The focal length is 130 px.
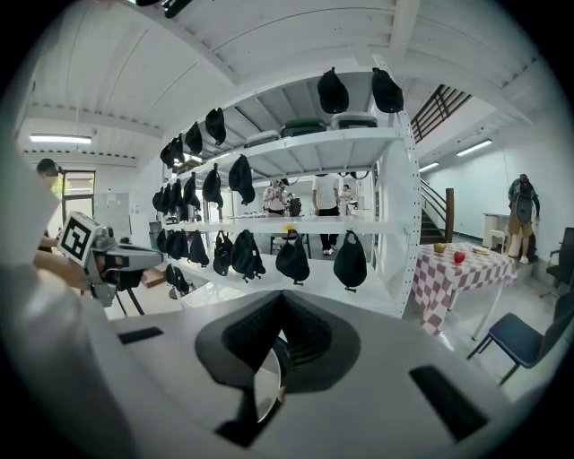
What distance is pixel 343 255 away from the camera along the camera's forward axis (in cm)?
53.2

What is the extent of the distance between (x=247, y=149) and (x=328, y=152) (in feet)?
1.54

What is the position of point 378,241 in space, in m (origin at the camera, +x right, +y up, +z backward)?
(0.770, -0.136, -1.004)

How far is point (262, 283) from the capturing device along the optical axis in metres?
0.81

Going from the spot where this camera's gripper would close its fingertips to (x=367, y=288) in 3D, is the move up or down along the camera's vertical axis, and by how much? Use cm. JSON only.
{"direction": "down", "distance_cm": 32.6}

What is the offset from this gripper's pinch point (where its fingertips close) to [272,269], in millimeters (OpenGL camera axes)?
(-102, -291, -916)

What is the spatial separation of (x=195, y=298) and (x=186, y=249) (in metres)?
0.64

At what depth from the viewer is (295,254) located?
0.59 metres

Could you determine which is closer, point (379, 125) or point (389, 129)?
point (389, 129)

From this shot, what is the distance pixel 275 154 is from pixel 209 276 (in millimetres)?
947

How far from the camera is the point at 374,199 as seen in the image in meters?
0.98

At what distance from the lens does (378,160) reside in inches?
30.91

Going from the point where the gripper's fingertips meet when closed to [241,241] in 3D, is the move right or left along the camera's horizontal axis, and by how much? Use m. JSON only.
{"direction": "left", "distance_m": 0.234}

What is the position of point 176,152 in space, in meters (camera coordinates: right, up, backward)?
(-0.936, 0.618, -0.880)

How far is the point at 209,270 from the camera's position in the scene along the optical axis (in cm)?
92.7

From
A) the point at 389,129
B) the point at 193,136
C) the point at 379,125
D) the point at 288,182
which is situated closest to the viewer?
the point at 389,129

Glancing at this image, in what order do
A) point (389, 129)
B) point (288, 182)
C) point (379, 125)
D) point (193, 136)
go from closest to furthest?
point (389, 129) → point (379, 125) → point (193, 136) → point (288, 182)

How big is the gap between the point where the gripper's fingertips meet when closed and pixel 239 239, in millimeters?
653

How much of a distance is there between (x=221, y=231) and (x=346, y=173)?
3.599 feet

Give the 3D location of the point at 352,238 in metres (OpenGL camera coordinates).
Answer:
(0.283, -0.057, -0.538)

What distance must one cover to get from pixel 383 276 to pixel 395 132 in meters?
0.98

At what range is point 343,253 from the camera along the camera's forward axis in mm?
538

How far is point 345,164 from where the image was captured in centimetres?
94.1

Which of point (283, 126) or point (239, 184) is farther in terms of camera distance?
point (283, 126)

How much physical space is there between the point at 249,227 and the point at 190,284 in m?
1.69

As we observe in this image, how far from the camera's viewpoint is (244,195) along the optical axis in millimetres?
669

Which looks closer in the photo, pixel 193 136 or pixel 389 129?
pixel 389 129
